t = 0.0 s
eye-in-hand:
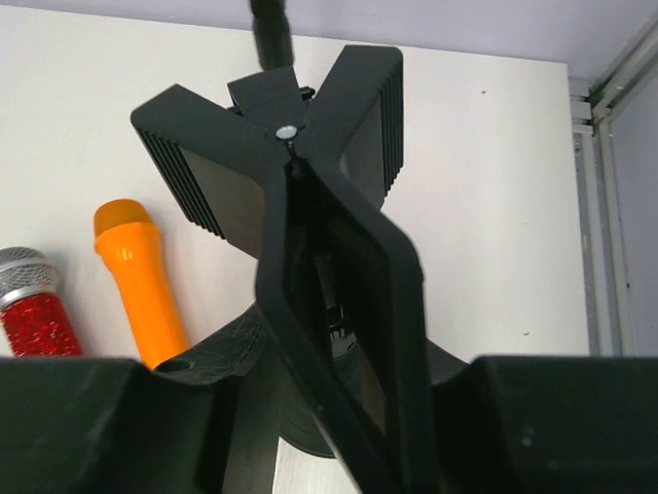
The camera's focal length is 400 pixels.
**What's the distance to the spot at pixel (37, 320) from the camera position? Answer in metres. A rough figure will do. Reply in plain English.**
Its depth is about 0.28 m.

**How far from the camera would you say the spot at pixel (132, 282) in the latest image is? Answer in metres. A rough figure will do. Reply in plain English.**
About 0.29 m from the camera.

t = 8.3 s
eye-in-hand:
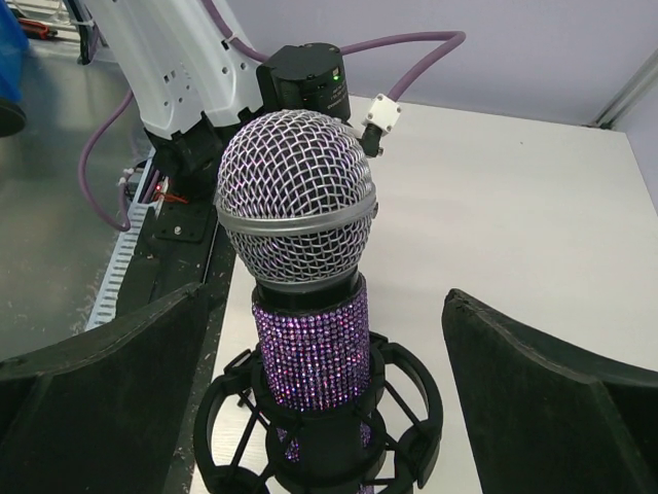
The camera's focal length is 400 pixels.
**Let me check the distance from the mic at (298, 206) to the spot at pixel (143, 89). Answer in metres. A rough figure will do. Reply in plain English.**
Approximately 0.41 m.

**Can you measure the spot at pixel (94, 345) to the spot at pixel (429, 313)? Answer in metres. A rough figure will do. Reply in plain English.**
Somewhere around 0.52 m.

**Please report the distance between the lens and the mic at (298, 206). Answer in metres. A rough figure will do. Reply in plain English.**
The camera is 0.11 m from the mic at (298, 206).

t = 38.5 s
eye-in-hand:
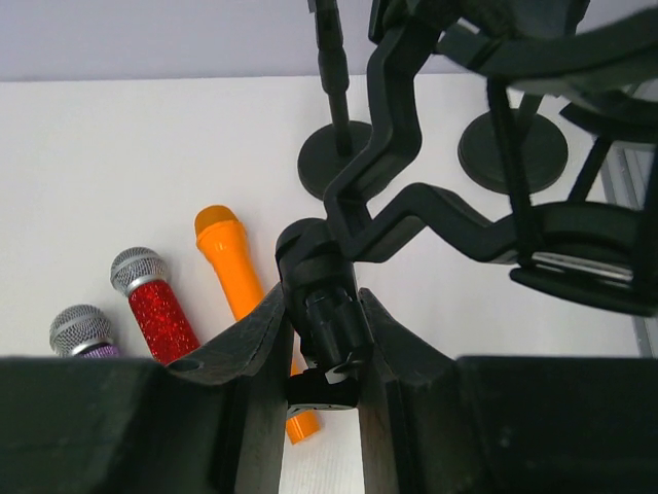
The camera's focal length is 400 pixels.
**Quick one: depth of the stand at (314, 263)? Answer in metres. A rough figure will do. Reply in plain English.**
0.10 m.

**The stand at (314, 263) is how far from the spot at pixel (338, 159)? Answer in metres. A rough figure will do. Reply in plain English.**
Roughly 0.35 m.

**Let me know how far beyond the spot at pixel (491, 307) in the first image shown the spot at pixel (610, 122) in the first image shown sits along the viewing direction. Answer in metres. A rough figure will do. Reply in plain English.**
Roughly 0.09 m farther from the camera.

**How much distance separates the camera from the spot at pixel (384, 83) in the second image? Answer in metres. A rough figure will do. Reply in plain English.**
Looks like 0.80 m.

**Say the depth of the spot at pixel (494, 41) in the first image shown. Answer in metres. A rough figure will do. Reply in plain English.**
About 0.41 m.

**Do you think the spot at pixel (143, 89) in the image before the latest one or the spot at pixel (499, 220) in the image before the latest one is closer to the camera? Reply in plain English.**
That's the spot at pixel (143, 89) in the image before the latest one.

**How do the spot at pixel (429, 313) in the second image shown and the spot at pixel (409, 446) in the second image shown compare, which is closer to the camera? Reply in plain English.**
The spot at pixel (409, 446) in the second image shown is nearer the lens.

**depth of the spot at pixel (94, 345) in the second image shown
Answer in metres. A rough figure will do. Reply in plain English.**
About 0.09 m.

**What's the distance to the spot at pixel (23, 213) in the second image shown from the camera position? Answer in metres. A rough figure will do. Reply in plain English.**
Roughly 0.57 m.

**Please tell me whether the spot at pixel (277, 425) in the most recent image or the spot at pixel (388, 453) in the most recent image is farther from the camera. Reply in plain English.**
My answer is the spot at pixel (277, 425) in the most recent image.

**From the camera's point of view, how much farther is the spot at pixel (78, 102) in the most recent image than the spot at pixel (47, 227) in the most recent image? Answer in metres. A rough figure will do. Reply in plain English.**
Close to 0.10 m.

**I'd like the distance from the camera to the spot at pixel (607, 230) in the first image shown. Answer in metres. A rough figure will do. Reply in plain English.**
Looks like 0.38 m.

